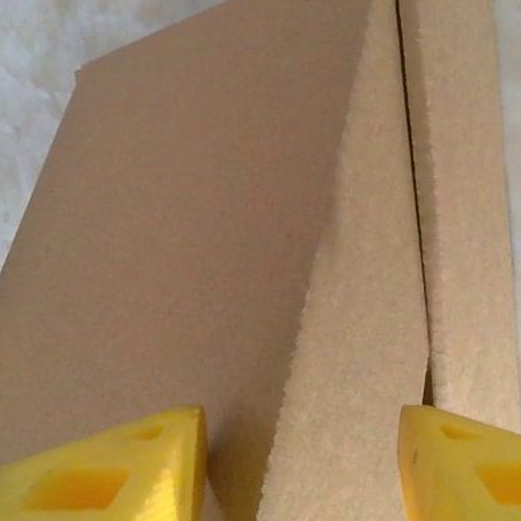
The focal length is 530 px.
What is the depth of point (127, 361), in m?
0.123
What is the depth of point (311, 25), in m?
0.121
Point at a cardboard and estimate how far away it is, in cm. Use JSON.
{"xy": [224, 251], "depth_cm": 11.2}
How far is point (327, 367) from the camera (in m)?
0.095
